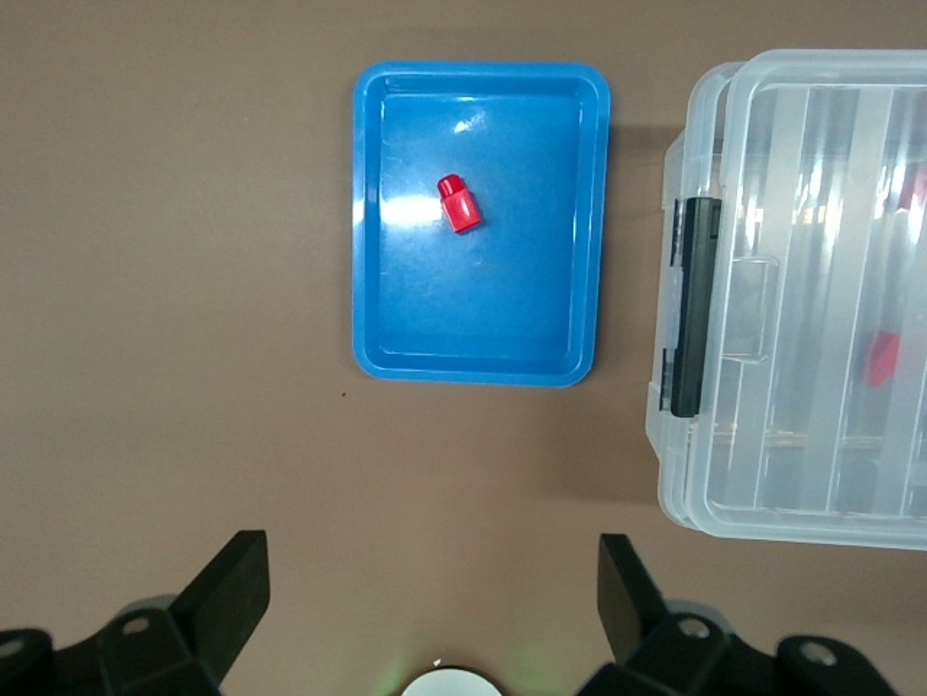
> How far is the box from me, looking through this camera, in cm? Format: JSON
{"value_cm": 49.6}
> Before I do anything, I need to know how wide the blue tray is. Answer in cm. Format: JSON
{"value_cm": 26.3}
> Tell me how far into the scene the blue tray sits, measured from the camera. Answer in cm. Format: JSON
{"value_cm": 62.3}
